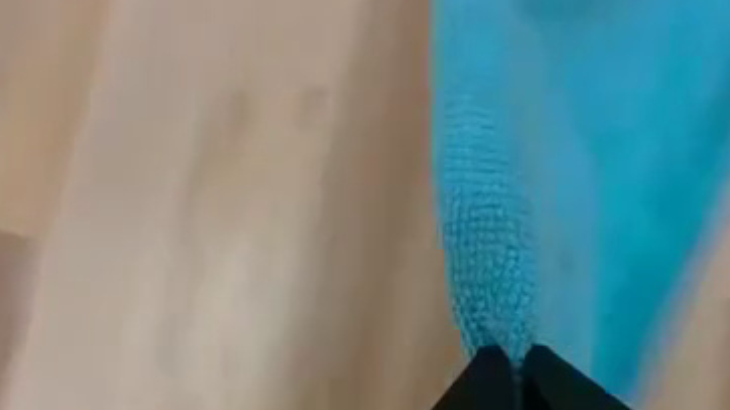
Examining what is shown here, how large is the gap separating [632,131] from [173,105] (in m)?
0.176

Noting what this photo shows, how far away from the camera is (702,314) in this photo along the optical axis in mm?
241

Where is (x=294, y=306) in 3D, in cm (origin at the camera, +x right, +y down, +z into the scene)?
(-2.5, 3.7, 24.2)

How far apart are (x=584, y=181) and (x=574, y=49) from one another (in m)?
0.053

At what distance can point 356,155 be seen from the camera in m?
0.251

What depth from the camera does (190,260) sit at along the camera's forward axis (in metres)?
0.245

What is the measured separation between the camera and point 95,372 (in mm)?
238

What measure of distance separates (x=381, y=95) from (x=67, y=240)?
0.409 ft

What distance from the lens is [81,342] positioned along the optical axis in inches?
9.44

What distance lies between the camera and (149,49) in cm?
25.8

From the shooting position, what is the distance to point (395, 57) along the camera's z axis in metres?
0.258

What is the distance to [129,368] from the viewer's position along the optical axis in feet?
0.782

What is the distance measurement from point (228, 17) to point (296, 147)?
56 mm

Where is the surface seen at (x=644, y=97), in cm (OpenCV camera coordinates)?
(11.2, -4.3, 25.3)

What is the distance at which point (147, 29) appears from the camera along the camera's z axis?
0.259 m

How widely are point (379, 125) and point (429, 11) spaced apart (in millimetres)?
50

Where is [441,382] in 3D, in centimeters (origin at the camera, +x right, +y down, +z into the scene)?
(2.9, 6.6, 23.7)

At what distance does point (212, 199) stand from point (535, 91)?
127 millimetres
